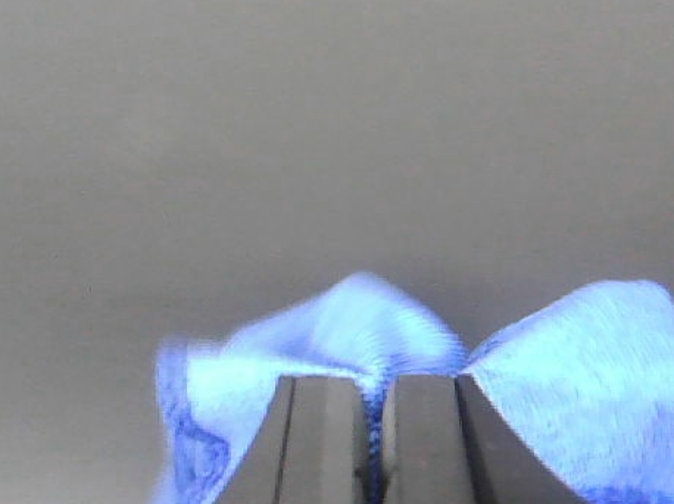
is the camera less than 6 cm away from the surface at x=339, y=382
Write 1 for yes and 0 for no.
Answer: 0
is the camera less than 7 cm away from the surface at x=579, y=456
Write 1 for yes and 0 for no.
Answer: 0
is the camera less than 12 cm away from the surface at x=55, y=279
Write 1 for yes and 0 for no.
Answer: 0
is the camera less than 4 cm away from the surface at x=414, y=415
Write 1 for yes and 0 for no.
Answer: 0
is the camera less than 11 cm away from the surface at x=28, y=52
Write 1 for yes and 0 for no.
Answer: 0
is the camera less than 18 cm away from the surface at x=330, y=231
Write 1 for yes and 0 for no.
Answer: 0
